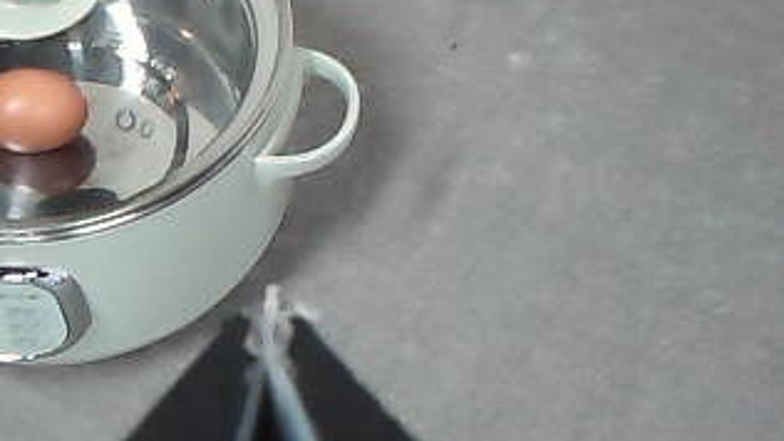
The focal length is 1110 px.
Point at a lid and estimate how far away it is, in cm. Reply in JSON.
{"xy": [172, 28], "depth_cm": 60.1}
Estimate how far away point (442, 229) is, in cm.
61.5
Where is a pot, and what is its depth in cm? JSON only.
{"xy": [78, 251], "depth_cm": 46.0}
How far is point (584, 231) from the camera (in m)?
0.618
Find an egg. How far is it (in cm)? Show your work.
Pixel: (28, 112)
Endpoints: (28, 68), (28, 152)
Apparent size = 152 - 68 = 84 px
Real size ≈ 4.5 cm
Depth = focal length · real size / apparent size = 1110 · 4.5 / 84 = 59.5 cm
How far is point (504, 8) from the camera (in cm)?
71.3
